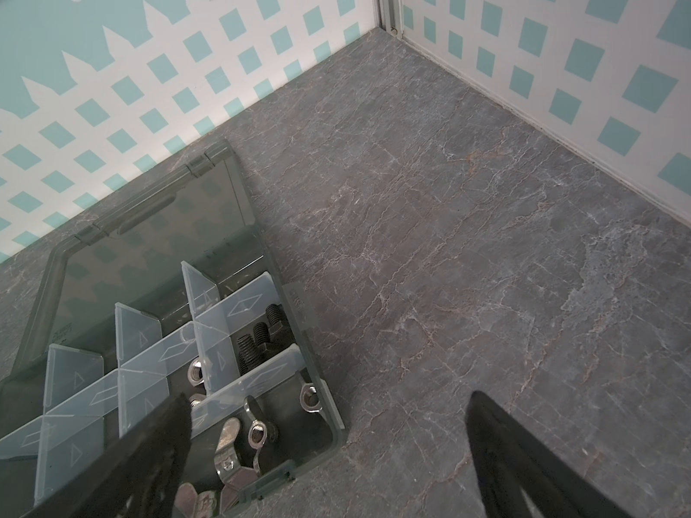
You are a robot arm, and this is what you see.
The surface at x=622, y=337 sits 21.8 centimeters from the camera.
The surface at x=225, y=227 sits 35.4 centimeters from the camera.
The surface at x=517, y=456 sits 7.4 centimeters from the camera.
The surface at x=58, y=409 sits 23.4 centimeters from the camera.
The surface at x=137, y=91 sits 40.8 centimeters from the camera.
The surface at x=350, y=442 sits 22.6 centimeters from the camera.
